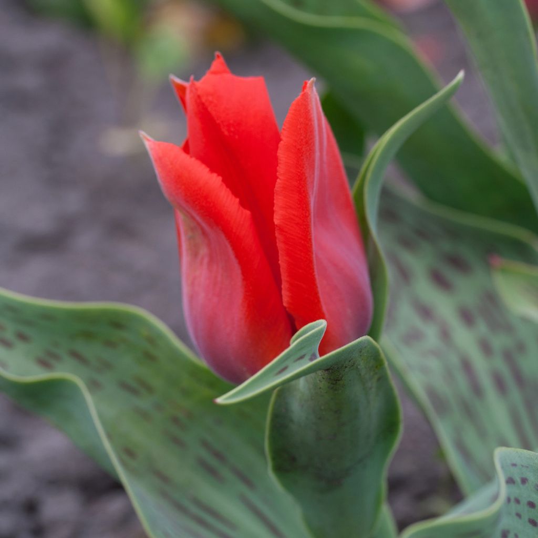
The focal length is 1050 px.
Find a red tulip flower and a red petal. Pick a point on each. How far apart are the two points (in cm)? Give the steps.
Red tulip flower: at (260, 224), depth ≈ 19.9 cm
Red petal: at (319, 229), depth ≈ 19.7 cm
Offset in the image plane ≈ 1.1 cm
Depth offset = 19.9 - 19.7 = 0.2 cm
Straight-line distance = √(offset in the image plane² + depth offset²) = √(1.1² + 0.2²) = 1.1 cm
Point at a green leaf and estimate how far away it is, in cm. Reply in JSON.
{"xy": [374, 187], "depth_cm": 21.0}
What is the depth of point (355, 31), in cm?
26.6
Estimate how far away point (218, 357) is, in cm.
20.4
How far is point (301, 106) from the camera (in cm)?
18.6
